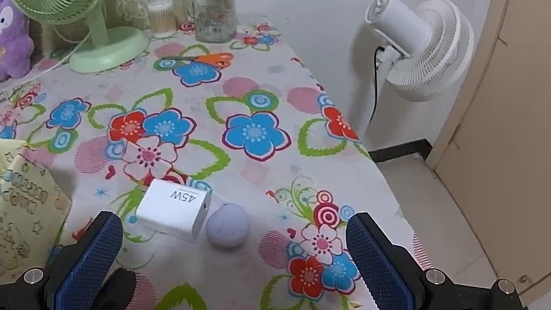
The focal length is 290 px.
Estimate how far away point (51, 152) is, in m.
0.330
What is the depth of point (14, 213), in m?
0.181
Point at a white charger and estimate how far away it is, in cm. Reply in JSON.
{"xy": [171, 208], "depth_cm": 24.4}
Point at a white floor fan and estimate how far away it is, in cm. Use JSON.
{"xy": [426, 54], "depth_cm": 53.5}
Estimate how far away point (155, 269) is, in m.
0.225
